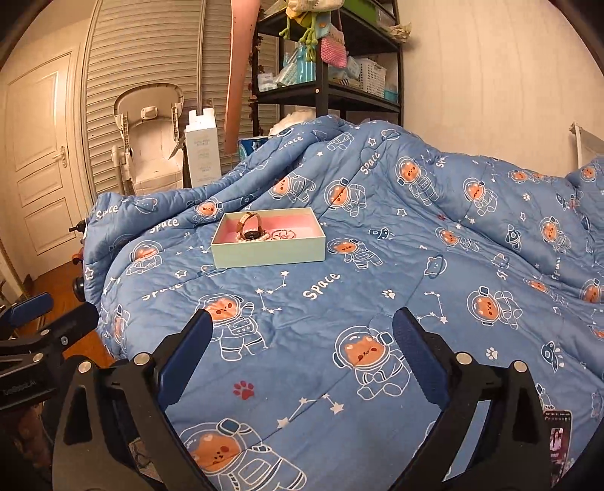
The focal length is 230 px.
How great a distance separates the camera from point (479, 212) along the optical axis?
44.4 centimetres

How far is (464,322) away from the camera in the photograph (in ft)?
0.864

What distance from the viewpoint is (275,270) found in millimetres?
392

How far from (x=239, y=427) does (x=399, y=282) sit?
311 millimetres

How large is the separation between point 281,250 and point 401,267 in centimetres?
21.5

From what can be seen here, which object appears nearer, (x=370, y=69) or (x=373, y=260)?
(x=373, y=260)

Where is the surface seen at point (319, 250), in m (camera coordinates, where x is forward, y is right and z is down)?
(0.409, 0.032, 0.013)

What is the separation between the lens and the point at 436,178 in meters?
0.514

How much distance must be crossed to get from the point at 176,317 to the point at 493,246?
0.664 m

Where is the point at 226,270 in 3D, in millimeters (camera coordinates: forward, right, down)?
(392, -132, 47)

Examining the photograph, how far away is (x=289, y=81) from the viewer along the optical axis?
0.919 meters

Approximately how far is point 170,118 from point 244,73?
66.5cm

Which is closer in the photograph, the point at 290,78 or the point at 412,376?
the point at 412,376

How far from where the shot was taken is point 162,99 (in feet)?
3.551

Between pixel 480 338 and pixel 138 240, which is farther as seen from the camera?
pixel 138 240

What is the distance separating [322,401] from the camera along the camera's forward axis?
189mm

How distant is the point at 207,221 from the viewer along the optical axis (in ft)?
1.784

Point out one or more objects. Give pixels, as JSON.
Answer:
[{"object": "phone", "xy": [559, 442]}, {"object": "brown-strap watch", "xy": [250, 227]}]
